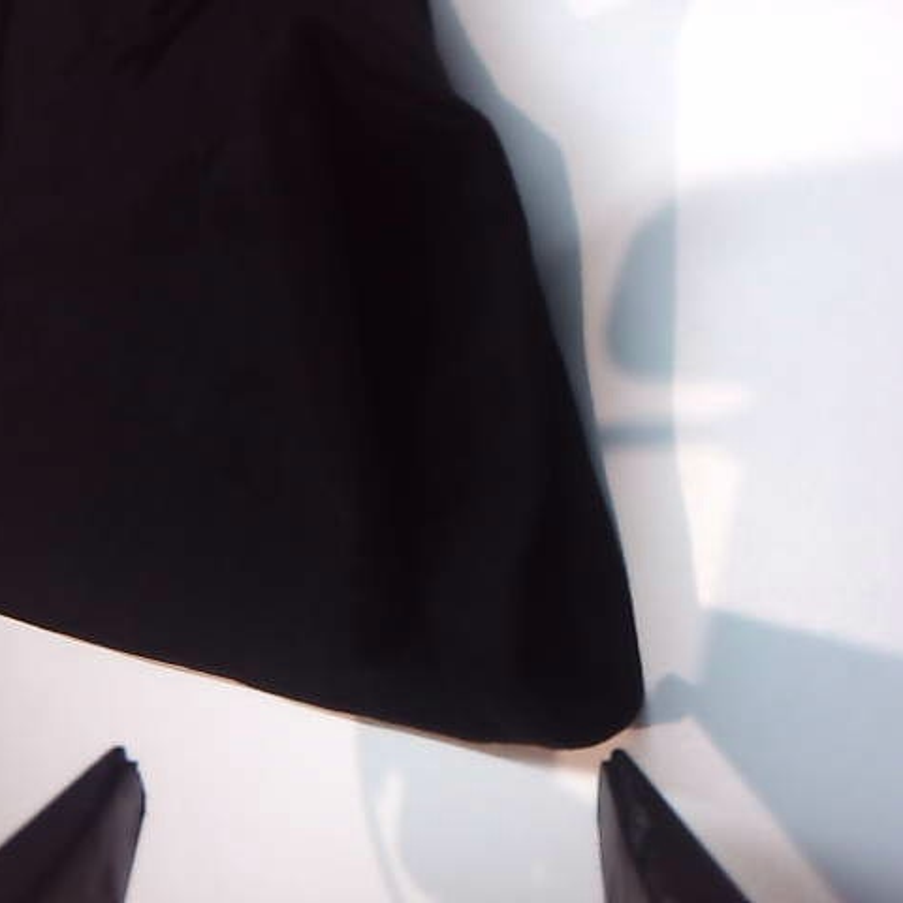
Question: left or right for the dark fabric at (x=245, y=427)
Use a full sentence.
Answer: With the gripper as reference, the dark fabric at (x=245, y=427) sits to the left.

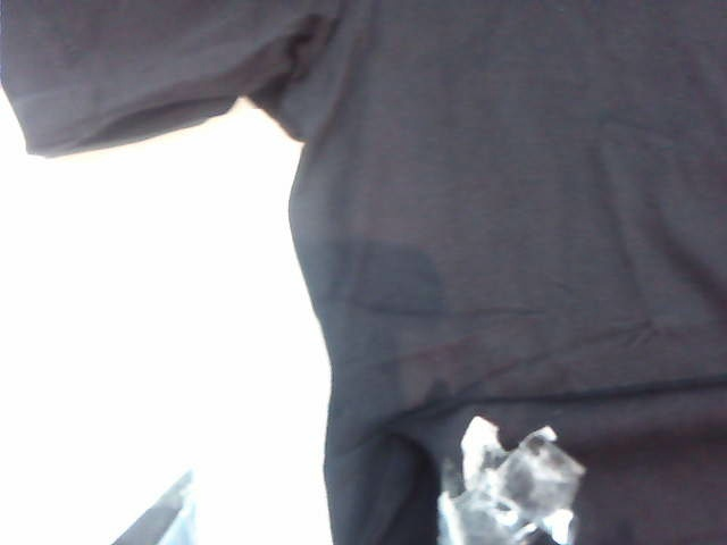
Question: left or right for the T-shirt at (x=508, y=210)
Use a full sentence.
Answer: With the gripper as reference, the T-shirt at (x=508, y=210) sits to the right.

